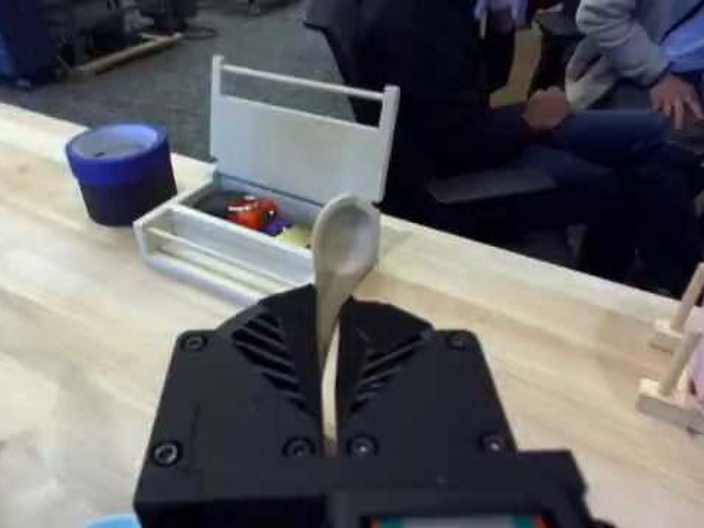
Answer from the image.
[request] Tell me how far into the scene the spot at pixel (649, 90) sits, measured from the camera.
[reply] 1481 millimeters
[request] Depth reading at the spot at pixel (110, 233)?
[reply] 521 millimeters
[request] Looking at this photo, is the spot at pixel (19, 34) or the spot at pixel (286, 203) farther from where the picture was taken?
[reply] the spot at pixel (19, 34)
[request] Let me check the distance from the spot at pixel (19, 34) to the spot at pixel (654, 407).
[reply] 4132 millimeters
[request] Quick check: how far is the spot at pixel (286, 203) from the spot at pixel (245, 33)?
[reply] 4700 millimeters
